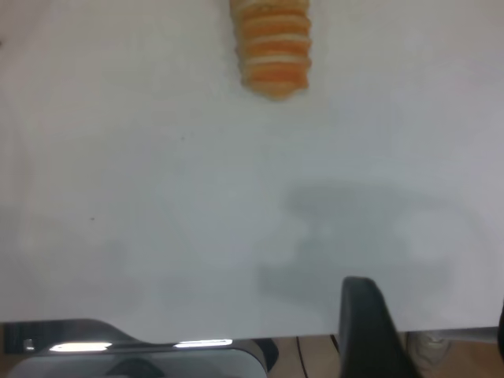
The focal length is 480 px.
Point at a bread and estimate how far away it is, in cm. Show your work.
Position in the image: (272, 27)
Opposite edges: (237, 49), (309, 49)
Span in the image = 309 − 237 = 72 px
Actual span ≈ 5.9 cm
Depth = focal length × actual span ÷ span in the image = 480 × 5.9 ÷ 72 = 39.3 cm
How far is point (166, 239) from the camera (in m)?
0.417
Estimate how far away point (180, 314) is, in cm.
41.5
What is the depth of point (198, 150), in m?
0.419
